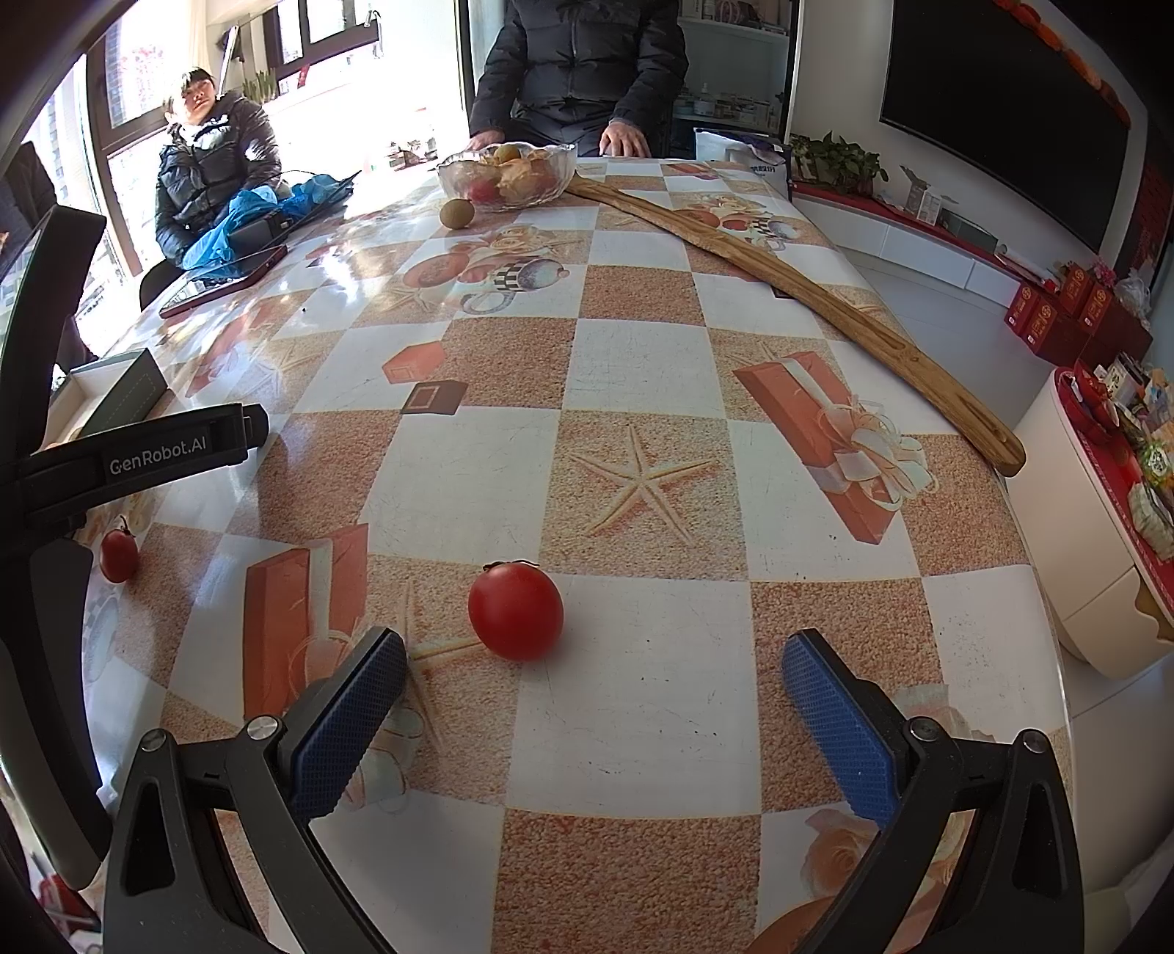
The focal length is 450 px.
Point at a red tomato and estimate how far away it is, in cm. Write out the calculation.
Position in the image: (516, 613)
Opposite edges: (512, 562), (520, 662)
Apparent span = √((520 − 512)² + (662 − 562)²) = 100 px
Real span ≈ 2.4 cm
Distance from the camera = focal length × real span ÷ apparent span = 450 × 2.4 ÷ 100 = 10.8 cm
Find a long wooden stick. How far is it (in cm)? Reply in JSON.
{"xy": [810, 289], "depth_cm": 20.8}
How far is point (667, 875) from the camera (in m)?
0.077
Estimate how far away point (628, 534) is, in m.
0.134
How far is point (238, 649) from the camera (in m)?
0.107
